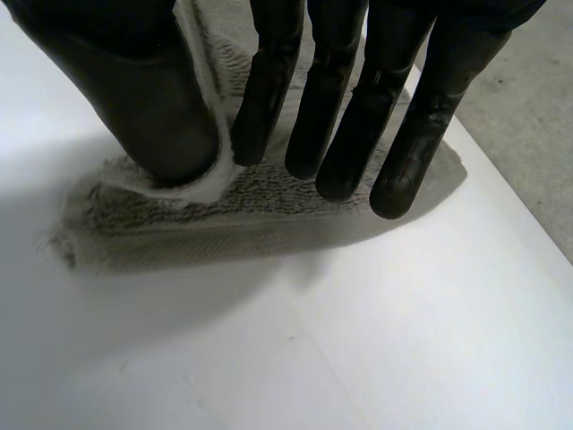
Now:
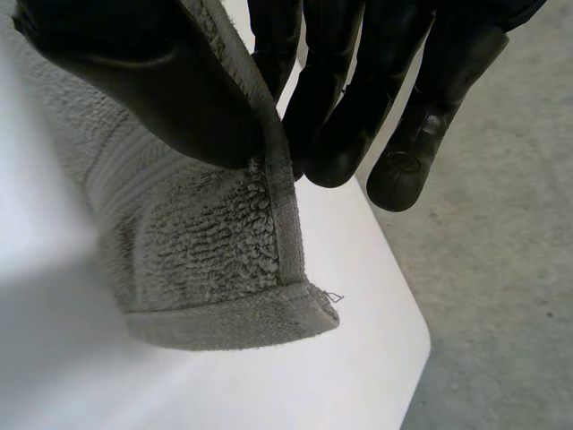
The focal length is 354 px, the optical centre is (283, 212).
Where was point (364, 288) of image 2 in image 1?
[544, 290]
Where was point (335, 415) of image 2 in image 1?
out of view
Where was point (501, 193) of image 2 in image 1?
out of view
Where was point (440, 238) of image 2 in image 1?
out of view
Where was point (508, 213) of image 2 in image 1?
out of view
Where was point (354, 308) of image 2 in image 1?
[545, 319]
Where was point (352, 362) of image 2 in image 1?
out of view
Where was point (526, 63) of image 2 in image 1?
out of view
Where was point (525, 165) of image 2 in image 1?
out of view
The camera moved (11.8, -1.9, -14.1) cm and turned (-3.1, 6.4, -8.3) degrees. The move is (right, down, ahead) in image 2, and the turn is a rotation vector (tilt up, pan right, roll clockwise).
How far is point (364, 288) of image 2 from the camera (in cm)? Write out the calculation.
Same point in image 1: (544, 290)
Lens distortion: small
Without the rotation = (544, 290) rotated by (3.1, -6.4, 8.3) degrees = (474, 297)
Shift in x = 474 - 364 = 110 px
Pixels from centre = 474 - 283 = 191 px
Depth = (focal length * move right - pixels from centre * move ahead) / shift = (354 * 11.8 - 191 * (-14.1)) / 110 = (4177.2 - (-2693.1)) / 110 = 6870.3 / 110 = 62.5 cm
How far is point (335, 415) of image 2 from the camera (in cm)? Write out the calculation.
Same point in image 1: out of view, so can't triangulate
Depth by eye ~ 44.2 cm
